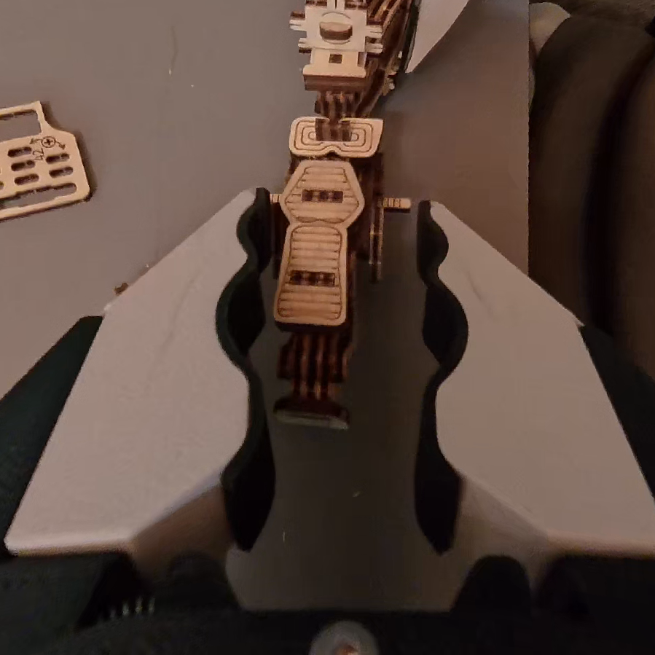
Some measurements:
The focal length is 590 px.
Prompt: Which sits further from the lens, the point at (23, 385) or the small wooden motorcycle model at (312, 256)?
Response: The small wooden motorcycle model at (312, 256).

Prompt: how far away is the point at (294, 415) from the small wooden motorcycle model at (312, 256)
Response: 1.3 in.

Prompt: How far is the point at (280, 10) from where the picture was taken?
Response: 7.6 in.

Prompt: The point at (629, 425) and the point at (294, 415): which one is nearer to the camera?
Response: The point at (629, 425).

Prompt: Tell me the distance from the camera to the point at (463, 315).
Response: 3.8 in.

